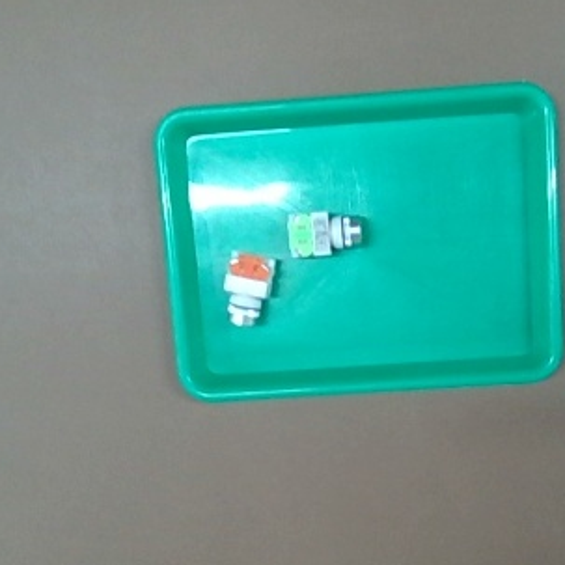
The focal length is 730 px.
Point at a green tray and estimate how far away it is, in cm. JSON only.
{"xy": [446, 301], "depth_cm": 64.7}
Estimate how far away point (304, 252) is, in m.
0.614
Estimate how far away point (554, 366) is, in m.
0.632
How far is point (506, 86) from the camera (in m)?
0.595
